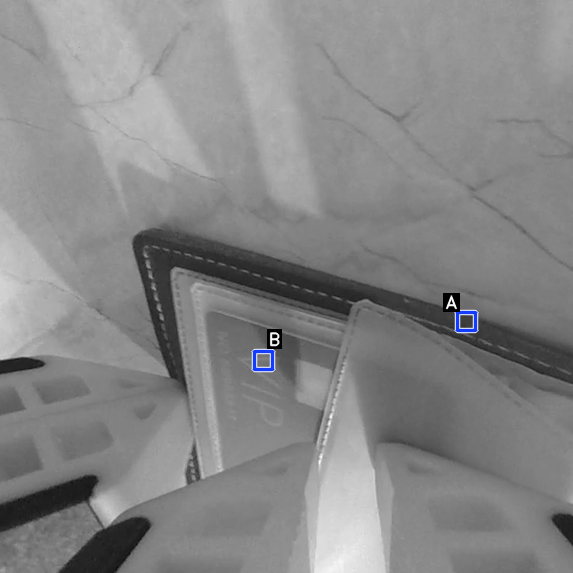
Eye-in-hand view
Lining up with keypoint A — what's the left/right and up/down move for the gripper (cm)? Right by 1.9 centimeters, then up by 3.4 centimeters.
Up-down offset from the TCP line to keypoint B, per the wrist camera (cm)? Up by 1.4 centimeters.
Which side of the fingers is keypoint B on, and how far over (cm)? Left by 1.8 centimeters.
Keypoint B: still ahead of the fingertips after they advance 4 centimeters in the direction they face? No.
